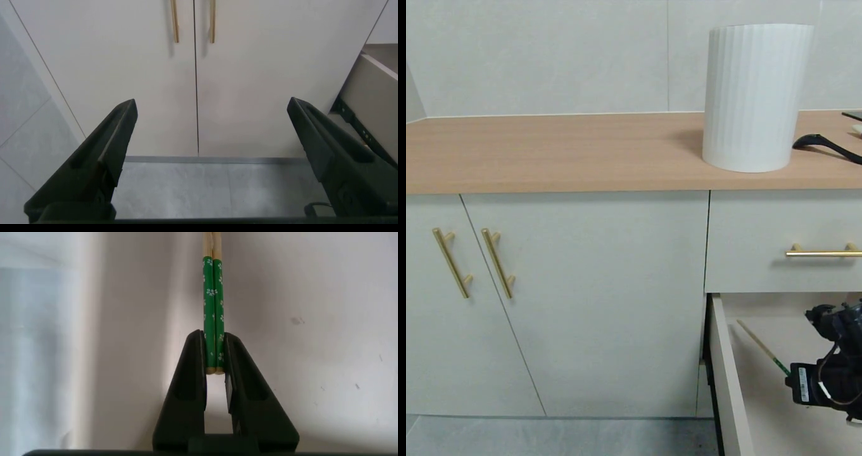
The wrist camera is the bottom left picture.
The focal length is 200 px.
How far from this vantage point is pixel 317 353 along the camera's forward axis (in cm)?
22.1

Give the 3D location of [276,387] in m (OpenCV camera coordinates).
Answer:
(0.090, 0.051, 0.234)

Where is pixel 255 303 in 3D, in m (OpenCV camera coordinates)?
(0.066, -0.046, 0.236)

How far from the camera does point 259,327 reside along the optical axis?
9.30 inches

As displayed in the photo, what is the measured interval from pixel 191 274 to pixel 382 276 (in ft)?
0.66

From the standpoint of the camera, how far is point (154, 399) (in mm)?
250

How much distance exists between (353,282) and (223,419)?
0.690 feet

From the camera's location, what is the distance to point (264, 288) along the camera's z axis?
0.766 ft

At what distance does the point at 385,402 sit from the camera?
0.21m

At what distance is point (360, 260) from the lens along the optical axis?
21.1cm

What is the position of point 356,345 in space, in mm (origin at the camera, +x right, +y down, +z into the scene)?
(166, 2, 212)

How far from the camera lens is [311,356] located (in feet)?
0.73

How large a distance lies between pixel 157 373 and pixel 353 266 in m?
0.25

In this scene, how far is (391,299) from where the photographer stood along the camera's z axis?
0.670 ft

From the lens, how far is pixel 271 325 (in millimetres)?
233

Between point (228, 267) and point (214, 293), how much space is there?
0.427 ft

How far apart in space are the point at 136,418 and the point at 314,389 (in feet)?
0.64

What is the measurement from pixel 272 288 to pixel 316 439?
17.6 centimetres
